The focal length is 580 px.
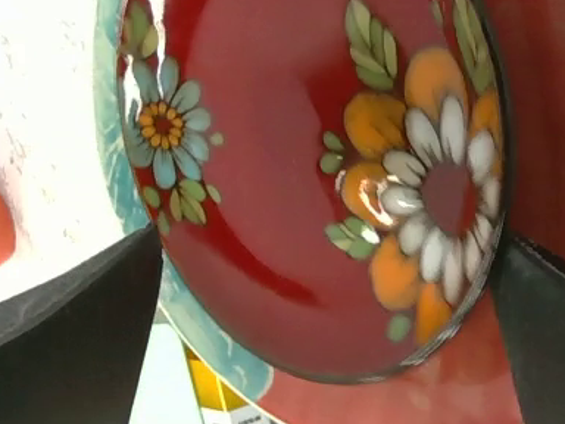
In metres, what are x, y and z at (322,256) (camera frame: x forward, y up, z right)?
(0.181, -0.014, 0.013)

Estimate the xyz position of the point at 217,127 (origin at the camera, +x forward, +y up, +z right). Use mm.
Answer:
(200, 29, -22)

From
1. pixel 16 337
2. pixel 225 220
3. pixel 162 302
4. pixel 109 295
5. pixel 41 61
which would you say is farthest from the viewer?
pixel 41 61

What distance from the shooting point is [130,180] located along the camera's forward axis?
0.787 feet

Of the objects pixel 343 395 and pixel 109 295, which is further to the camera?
pixel 343 395

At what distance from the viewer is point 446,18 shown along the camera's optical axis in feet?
0.416

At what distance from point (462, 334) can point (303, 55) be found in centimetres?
9.2

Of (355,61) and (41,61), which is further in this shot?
(41,61)

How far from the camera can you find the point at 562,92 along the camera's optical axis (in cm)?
12.7

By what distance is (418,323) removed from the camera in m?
0.157

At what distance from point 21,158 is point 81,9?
0.131 metres

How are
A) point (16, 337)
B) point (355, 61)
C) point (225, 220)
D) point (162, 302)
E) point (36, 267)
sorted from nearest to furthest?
point (16, 337), point (355, 61), point (225, 220), point (162, 302), point (36, 267)

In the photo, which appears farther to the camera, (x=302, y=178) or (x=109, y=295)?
(x=302, y=178)

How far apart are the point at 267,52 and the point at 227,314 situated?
0.094m

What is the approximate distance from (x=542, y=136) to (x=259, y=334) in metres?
0.115

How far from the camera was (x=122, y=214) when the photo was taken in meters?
0.246

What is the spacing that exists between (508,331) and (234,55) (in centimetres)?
11.8

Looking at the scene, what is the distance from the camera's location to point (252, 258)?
0.202 meters

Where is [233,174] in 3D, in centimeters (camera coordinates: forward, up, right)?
(20.0, 1.3, -1.7)

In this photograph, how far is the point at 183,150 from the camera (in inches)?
8.35

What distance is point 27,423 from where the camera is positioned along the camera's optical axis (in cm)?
8.9

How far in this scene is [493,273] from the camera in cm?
14.1

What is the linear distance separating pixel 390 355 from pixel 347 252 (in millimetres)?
32
